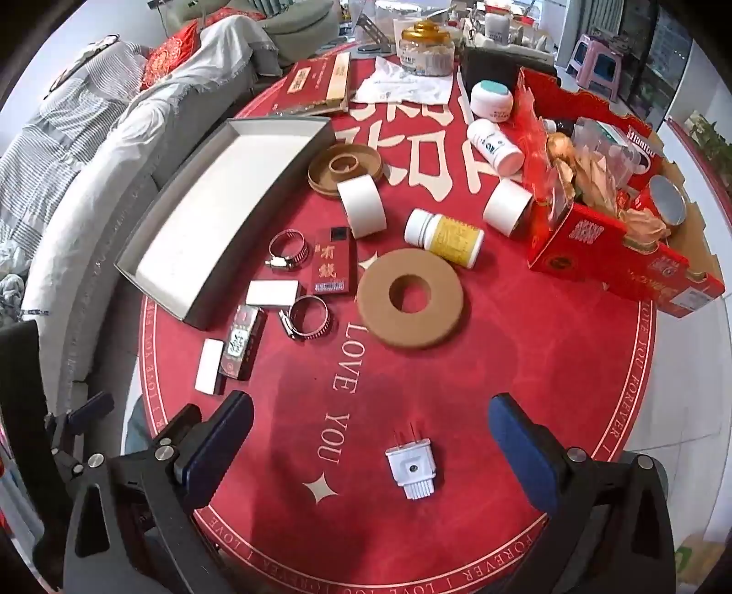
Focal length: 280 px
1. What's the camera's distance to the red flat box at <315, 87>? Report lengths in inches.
13.9 inches or so.
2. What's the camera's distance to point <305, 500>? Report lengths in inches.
7.3 inches or so.
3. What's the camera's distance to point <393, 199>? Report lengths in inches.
10.6 inches or so.
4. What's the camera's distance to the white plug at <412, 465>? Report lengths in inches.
6.8 inches or so.
